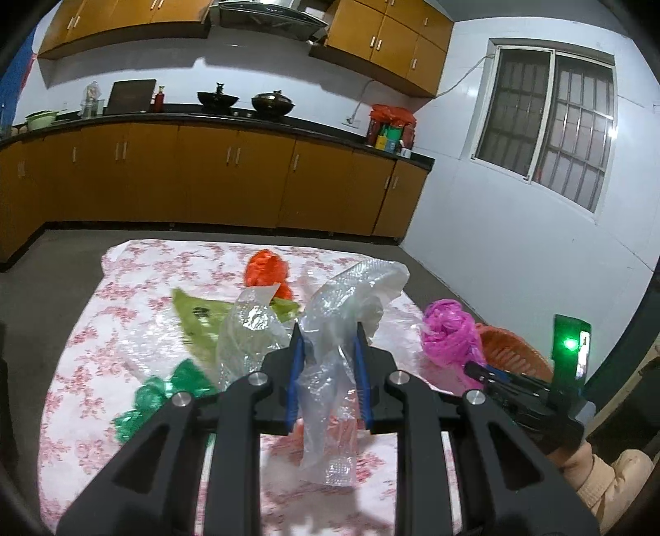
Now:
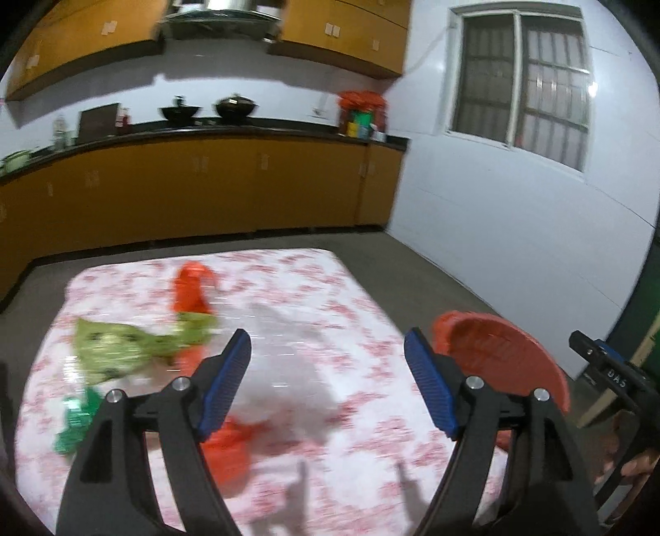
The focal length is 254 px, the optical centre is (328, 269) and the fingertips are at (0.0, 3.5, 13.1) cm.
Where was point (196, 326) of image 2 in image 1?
[281, 313]
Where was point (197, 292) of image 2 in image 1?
[280, 279]
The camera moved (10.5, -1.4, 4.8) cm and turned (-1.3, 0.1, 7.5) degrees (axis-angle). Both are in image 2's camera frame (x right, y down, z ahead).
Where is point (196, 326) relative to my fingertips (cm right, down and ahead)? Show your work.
Same point in image 1: (281, 313)
Lens distortion: too large to triangulate
Depth ~ 25.8 cm
Right of the camera ~ -15.2 cm
Down from the camera ~ 6.6 cm
From the fingertips = (right, down, depth) - fingertips = (-15.2, 6.6, 25.8) - (0.0, 3.5, 13.1) = (-15.2, 3.1, 12.7) cm
Between the fingers? no
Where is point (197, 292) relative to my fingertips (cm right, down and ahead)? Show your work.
Same point in image 1: (280, 279)
Lens distortion: too large to triangulate
Depth ~ 29.9 cm
Right of the camera ~ -17.1 cm
Down from the camera ~ 3.0 cm
From the fingertips = (right, down, depth) - fingertips = (-17.1, 3.0, 29.9) - (0.0, 3.5, 13.1) = (-17.1, -0.5, 16.8) cm
Between the fingers? no
